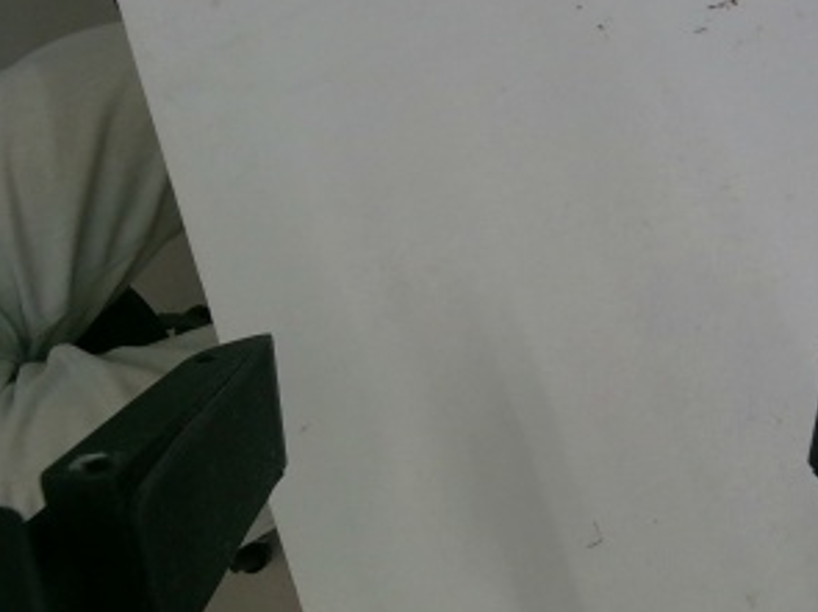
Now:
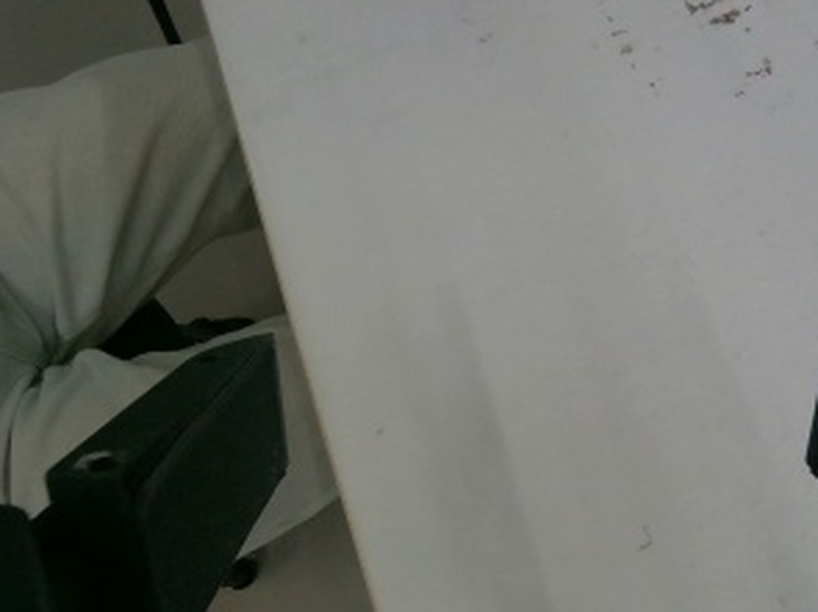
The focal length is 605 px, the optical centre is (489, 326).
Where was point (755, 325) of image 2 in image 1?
[718, 293]
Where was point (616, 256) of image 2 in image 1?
[562, 223]
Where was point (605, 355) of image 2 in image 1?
[549, 335]
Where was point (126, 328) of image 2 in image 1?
[99, 320]
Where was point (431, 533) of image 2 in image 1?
[361, 534]
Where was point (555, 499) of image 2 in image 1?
[495, 495]
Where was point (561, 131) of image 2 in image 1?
[499, 86]
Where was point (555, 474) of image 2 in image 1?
[495, 468]
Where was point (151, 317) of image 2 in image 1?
[127, 308]
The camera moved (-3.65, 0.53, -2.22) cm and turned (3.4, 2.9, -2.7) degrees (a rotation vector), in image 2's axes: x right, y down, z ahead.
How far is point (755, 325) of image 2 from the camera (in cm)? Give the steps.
In image 1: (718, 293)
Lens distortion: small
Without the rotation = (718, 293) rotated by (-3.4, -2.9, 2.7) degrees = (684, 339)
Parallax in x = 684 - 755 = -71 px
Pixels from centre = 684 - 489 = 195 px
Depth = (focal length × move right - pixels from centre × move ahead) / parallax = (605 × (-3.65) - 195 × (-2.22)) / (-71) = (-2208.25 - (-432.9)) / (-71) = -1775.35 / (-71) = 25.0 cm
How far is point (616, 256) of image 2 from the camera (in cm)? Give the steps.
In image 1: (562, 223)
Lens distortion: small
Without the rotation = (562, 223) rotated by (-3.4, -2.9, 2.7) degrees = (534, 263)
Parallax in x = 534 - 616 = -82 px
Pixels from centre = 534 - 489 = 45 px
Depth = (focal length × move right - pixels from centre × move ahead) / parallax = (605 × (-3.65) - 45 × (-2.22)) / (-82) = (-2208.25 - (-99.9)) / (-82) = -2108.35 / (-82) = 25.7 cm
